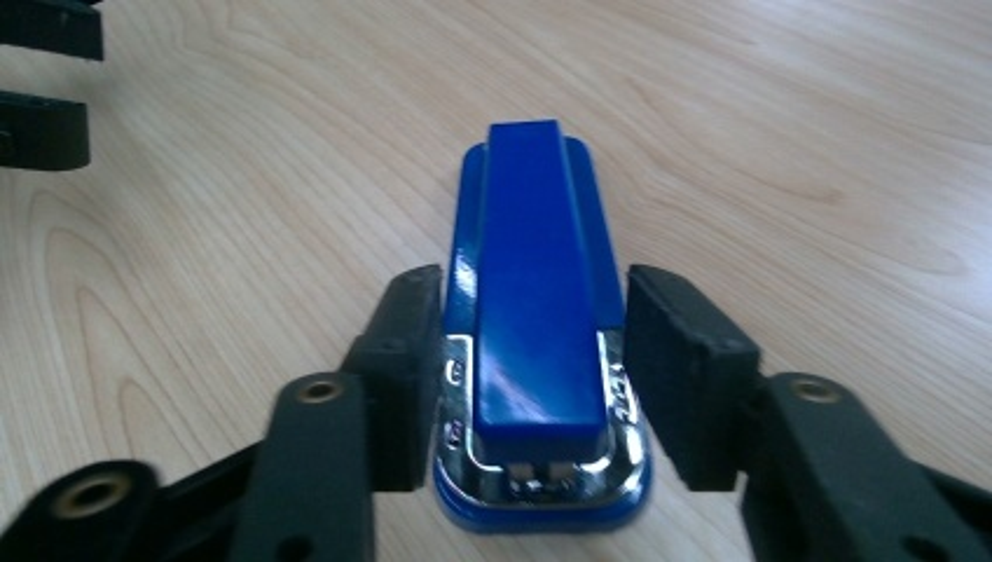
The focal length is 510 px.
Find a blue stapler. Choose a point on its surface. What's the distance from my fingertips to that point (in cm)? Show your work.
Where the fingertips would meet: pixel (535, 310), depth ≈ 11.2 cm
Blue stapler: pixel (539, 490), depth ≈ 12.4 cm
Forward = object depth − fingertip depth = 12.4 − 11.2 = 1.2 cm
Right of the fingertips ≈ 0.2 cm
Down from the fingertips ≈ 4.5 cm
Straight-line distance = √(forward² + right² + down²) = √(1.2² + 0.2² + 4.5²) = 4.7 cm
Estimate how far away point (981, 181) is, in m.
0.18
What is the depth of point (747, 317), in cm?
15.9
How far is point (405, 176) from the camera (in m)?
0.20
